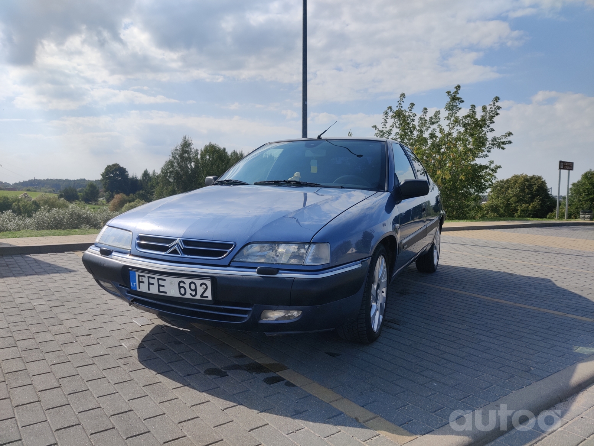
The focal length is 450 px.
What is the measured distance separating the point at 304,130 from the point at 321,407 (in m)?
9.71

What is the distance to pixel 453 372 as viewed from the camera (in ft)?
9.83

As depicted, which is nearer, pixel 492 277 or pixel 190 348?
pixel 190 348

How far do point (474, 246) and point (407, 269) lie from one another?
14.8ft

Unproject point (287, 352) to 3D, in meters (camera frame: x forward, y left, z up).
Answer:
(3.26, 0.07, -0.95)

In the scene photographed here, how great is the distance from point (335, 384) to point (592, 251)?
998 centimetres

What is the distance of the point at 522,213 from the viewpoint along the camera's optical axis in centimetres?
5700

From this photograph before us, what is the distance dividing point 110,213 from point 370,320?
76.3 feet

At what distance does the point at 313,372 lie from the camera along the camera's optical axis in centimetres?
292

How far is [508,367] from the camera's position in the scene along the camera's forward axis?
122 inches

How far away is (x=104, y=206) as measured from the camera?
1496 inches

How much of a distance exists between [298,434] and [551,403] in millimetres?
1548

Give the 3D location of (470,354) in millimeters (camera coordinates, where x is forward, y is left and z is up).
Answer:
(3338, -1301, -986)

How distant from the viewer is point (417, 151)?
80.5 ft

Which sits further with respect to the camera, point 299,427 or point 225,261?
point 225,261

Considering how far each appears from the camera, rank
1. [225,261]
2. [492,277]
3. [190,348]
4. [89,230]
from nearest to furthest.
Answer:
[225,261] < [190,348] < [492,277] < [89,230]

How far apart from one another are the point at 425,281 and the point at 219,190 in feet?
11.2

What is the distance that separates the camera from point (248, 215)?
9.77 feet

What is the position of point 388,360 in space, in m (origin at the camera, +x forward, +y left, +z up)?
(3.15, -0.65, -0.97)

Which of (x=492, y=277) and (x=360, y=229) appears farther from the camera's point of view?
(x=492, y=277)

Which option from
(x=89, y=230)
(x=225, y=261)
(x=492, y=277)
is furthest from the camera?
(x=89, y=230)

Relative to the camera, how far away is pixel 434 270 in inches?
262

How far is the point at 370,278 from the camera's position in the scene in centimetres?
313
